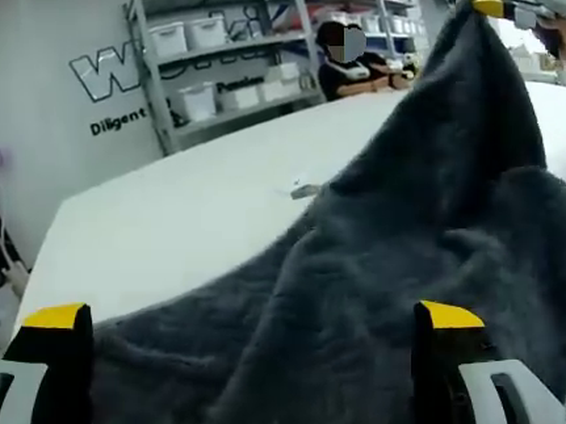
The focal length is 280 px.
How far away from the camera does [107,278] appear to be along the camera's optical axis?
0.299 m

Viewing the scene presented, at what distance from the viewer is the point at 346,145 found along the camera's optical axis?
23.10 inches

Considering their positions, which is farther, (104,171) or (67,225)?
(104,171)

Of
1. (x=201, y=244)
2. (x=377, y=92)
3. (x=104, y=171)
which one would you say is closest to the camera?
(x=201, y=244)

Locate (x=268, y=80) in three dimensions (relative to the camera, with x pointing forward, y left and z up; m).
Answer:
(2.489, 0.119, 1.266)

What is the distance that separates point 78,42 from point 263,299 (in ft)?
8.796

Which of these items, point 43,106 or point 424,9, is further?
point 424,9

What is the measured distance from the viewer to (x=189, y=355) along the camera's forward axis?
0.593 ft

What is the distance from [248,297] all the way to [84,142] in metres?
2.471

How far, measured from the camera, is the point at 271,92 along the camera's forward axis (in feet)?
7.607

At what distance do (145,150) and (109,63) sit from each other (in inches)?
35.16

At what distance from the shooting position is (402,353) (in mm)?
155

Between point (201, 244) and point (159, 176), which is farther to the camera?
point (159, 176)

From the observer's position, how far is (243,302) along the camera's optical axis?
0.741 feet

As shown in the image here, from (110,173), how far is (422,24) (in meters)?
5.288

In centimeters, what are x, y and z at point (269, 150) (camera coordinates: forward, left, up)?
(67.1, 3.1, 15.1)

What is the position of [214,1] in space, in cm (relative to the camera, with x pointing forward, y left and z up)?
(208.5, 61.2, 203.1)

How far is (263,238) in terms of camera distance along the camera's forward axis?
33.0 cm

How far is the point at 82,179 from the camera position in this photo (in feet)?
6.497

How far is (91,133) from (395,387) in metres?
2.610

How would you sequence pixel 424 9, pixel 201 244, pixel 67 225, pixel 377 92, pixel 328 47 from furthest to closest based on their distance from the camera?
pixel 424 9 → pixel 328 47 → pixel 377 92 → pixel 67 225 → pixel 201 244

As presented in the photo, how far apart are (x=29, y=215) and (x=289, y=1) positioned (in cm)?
360.8

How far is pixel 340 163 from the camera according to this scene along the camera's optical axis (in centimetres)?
49.3
